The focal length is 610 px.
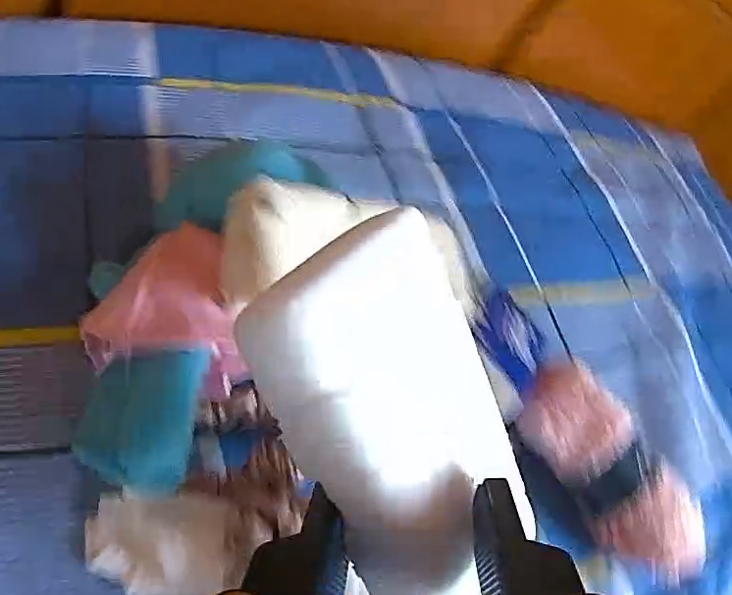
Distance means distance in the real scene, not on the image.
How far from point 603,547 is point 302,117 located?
0.29 meters

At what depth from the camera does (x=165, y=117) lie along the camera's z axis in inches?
11.96

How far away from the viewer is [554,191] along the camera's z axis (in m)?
0.43

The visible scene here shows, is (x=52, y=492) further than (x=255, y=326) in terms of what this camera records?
Yes

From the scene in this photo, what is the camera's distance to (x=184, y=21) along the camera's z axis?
0.38 meters

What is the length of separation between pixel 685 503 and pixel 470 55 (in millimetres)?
405

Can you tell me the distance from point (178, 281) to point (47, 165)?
0.11 m

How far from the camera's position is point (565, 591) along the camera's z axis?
3.15 inches

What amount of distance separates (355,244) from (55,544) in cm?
15.6

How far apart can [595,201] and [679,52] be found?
285mm

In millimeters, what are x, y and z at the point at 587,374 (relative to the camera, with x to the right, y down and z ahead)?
(108, 37, 280)

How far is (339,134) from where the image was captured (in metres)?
0.36

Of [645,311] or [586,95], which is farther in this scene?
[586,95]

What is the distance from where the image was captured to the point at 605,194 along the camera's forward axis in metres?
0.46

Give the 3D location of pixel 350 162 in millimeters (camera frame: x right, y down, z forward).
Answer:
(-9, -79, 346)

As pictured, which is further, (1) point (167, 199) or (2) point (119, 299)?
(1) point (167, 199)

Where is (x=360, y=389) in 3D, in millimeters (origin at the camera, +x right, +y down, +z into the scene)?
(-1, 15, 101)

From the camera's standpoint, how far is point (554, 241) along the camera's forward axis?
394 millimetres

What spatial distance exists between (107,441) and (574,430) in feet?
0.66

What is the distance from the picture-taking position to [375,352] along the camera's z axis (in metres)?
0.10

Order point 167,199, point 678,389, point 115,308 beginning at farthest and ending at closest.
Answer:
1. point 678,389
2. point 167,199
3. point 115,308

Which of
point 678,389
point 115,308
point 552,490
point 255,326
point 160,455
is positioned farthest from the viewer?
point 678,389

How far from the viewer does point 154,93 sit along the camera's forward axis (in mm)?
310
